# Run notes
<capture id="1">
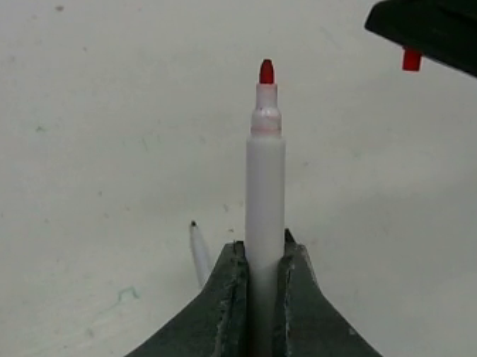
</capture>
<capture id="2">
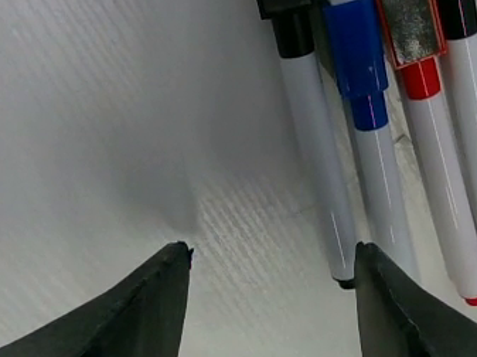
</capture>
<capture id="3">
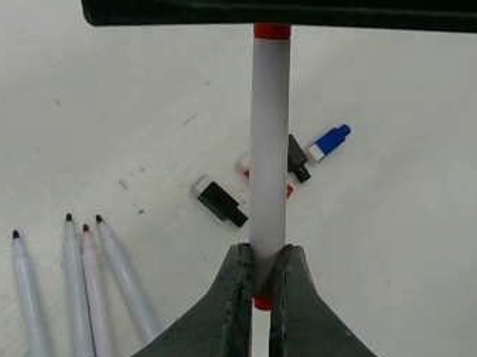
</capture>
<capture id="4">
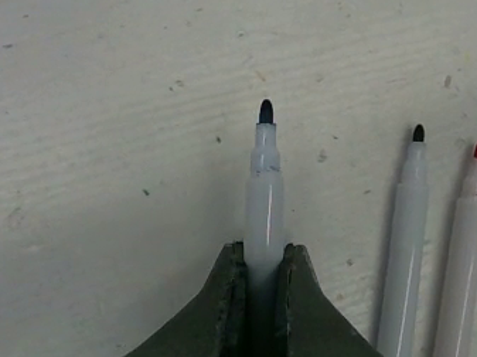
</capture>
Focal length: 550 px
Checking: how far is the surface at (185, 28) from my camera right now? 0.153m
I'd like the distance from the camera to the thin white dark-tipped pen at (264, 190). 0.137m
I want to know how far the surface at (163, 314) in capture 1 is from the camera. 0.418m
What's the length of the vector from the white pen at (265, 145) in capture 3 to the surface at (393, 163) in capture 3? 0.301m
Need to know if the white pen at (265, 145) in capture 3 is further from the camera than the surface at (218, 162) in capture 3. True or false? false
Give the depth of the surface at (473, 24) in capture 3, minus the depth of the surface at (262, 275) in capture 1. -0.033m
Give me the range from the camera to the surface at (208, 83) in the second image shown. 0.144m
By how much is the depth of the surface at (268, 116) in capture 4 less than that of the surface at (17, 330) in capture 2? 0.031m
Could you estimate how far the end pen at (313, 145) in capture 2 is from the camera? 0.145m
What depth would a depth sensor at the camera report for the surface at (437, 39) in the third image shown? 0.472m
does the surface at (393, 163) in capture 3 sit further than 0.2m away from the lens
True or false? true
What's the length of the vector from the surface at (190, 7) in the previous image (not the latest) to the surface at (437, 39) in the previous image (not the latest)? 0.436m
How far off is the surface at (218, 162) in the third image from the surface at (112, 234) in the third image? 0.083m
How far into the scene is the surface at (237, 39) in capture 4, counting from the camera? 0.153m
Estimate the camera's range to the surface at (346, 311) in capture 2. 0.173m
